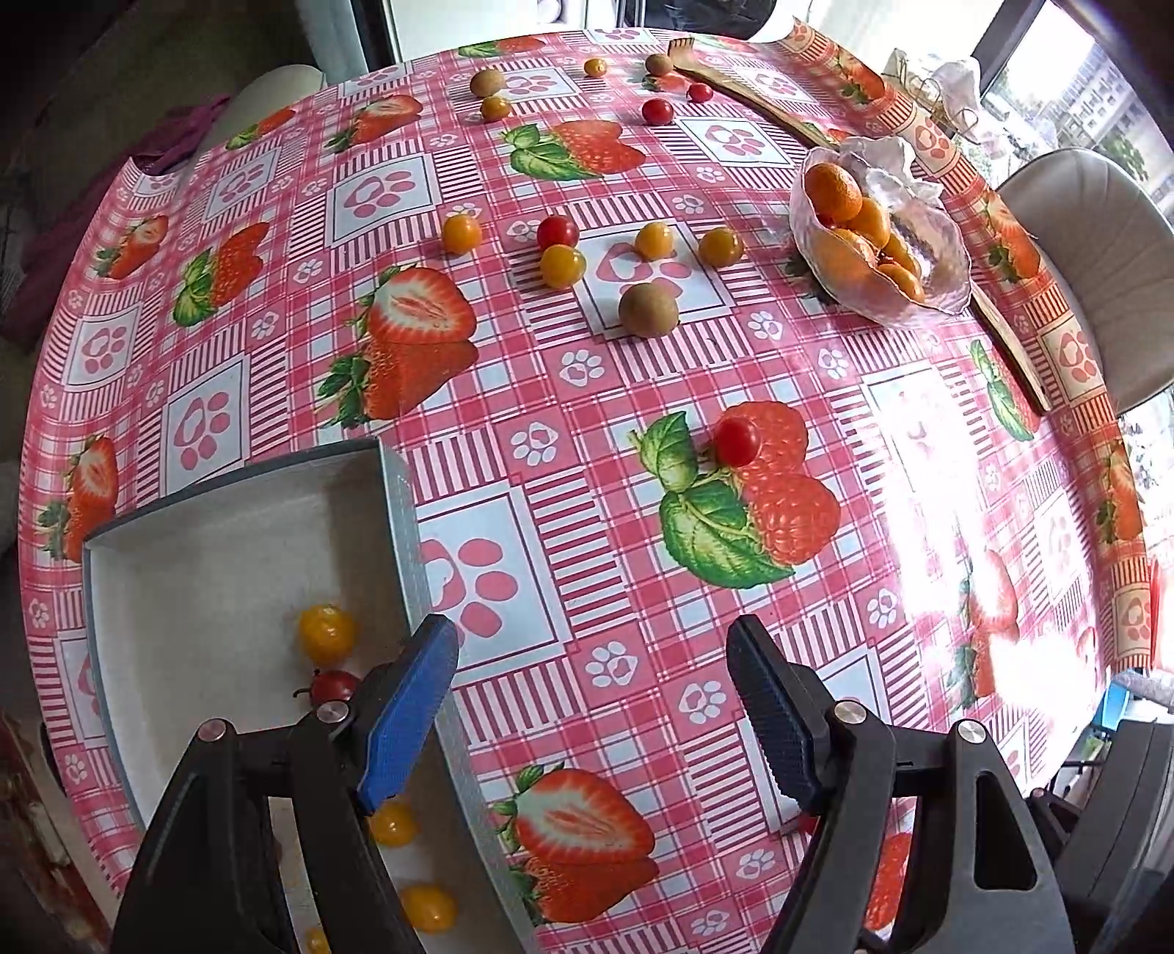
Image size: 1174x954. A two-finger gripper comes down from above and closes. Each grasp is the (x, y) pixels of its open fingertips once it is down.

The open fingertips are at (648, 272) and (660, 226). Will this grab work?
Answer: Yes

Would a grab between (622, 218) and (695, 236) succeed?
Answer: No

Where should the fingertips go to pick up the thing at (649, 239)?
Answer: [[615, 239], [691, 259]]

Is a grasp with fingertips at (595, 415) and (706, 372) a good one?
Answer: No

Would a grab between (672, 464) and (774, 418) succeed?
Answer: Yes

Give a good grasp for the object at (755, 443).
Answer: [[692, 462], [765, 435]]

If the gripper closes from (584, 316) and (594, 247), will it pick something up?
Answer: No

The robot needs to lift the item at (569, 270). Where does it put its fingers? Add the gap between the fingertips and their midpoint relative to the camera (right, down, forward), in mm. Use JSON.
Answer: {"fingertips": [[511, 283], [612, 265]], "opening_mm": 51, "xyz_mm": [-14, -111, 201]}

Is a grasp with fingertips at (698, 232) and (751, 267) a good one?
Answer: Yes

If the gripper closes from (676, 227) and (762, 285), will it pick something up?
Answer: Yes

